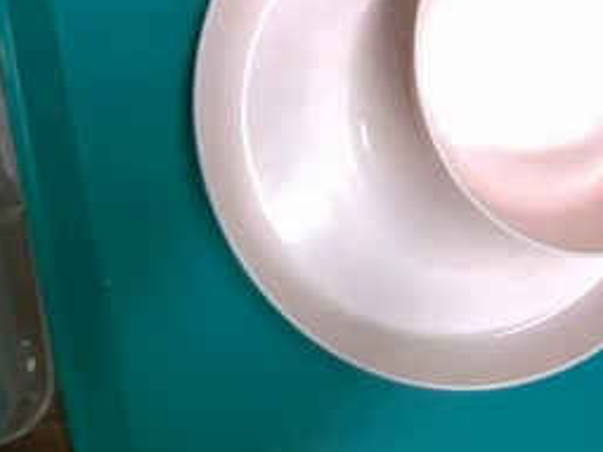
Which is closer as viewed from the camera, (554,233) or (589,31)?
(554,233)

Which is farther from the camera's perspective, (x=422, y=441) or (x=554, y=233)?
(x=422, y=441)

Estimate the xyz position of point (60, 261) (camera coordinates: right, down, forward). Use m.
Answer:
(-0.073, 0.012, 0.255)

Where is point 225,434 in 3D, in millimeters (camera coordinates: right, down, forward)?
(-26, 73, 271)

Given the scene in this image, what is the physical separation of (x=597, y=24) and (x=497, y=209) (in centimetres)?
8.0

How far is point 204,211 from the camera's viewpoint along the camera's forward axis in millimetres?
268

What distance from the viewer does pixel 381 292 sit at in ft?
0.88

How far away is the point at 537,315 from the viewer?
27.3 cm

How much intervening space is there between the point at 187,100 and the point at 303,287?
7.2 cm

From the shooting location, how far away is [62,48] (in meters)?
0.26

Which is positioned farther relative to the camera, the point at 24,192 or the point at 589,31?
the point at 589,31

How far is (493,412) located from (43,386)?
157 mm

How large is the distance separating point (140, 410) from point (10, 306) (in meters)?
0.05

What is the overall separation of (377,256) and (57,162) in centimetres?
10.6

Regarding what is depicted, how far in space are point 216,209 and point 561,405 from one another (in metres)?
0.15

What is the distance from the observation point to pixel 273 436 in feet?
0.90

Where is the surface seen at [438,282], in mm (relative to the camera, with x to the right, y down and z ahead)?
(49, 20, 271)

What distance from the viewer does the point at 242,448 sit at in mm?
272

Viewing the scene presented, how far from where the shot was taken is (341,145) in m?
0.27

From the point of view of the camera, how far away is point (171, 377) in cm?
26.9

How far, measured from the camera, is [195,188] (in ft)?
0.88
